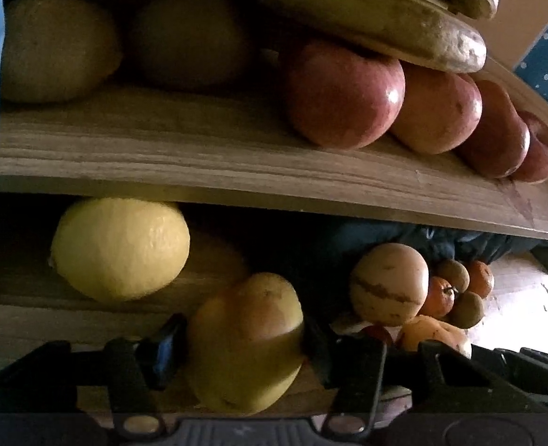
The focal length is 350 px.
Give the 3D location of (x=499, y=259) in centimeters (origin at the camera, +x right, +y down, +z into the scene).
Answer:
(23.4, 3.4, 30.6)

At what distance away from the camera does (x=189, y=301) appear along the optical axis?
173 mm

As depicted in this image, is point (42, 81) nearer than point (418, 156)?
Yes

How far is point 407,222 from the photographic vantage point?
19.5 cm

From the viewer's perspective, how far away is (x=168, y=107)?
0.15 metres

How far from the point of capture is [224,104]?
159mm

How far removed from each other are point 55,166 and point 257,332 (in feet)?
0.33

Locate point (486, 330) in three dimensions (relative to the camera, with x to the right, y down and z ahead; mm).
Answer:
(183, 88, 248)

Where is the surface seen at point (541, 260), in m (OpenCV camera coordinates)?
(0.342, 0.042, 0.346)

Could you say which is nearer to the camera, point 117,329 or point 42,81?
point 42,81

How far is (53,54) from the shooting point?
10.4 centimetres

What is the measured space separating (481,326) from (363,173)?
186mm

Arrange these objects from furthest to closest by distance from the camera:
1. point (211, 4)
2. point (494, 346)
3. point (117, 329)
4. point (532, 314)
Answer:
1. point (532, 314)
2. point (494, 346)
3. point (117, 329)
4. point (211, 4)

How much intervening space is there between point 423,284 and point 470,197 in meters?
0.08

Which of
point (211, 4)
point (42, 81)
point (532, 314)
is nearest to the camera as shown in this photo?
point (42, 81)

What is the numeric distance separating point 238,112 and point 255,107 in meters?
0.01

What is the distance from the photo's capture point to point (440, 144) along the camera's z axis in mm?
185

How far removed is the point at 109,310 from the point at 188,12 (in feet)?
0.47

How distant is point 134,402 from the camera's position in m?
0.06

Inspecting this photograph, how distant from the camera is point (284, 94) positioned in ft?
0.48

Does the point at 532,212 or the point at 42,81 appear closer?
the point at 42,81

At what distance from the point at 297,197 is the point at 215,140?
4.3 centimetres

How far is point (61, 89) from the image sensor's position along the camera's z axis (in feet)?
0.38
